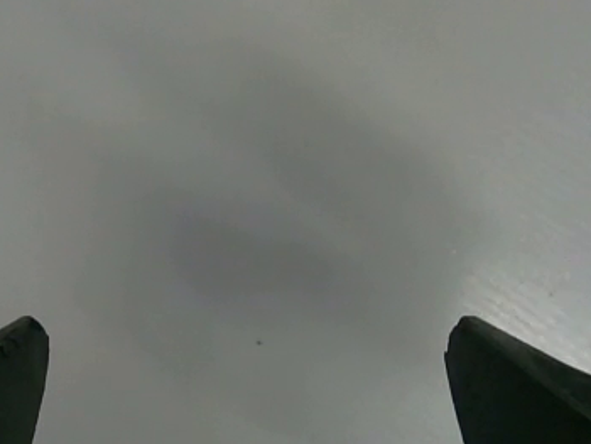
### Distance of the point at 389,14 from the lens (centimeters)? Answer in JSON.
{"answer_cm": 30.9}

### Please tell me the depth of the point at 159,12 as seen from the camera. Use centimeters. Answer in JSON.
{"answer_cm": 32.5}

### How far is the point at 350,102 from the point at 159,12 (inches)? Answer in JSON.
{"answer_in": 4.1}

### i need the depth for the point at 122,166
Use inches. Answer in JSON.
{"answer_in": 12.8}

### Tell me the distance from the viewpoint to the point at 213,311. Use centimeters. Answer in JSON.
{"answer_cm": 31.8}

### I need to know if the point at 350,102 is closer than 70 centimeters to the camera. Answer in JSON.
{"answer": true}

